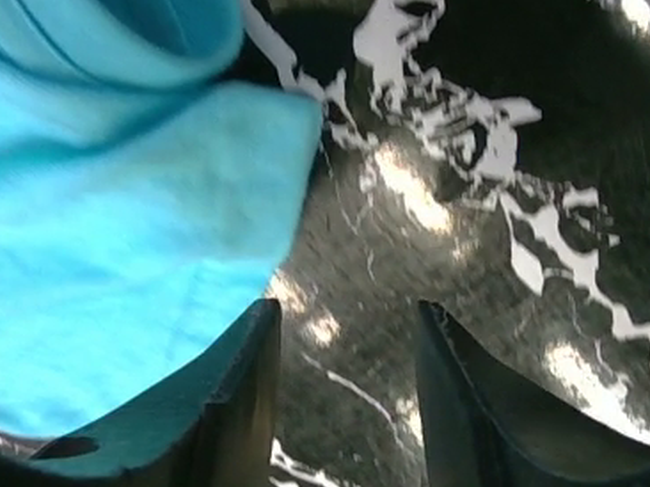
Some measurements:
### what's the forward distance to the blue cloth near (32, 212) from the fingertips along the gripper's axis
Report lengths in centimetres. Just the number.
1.7

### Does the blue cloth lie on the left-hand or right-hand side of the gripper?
left

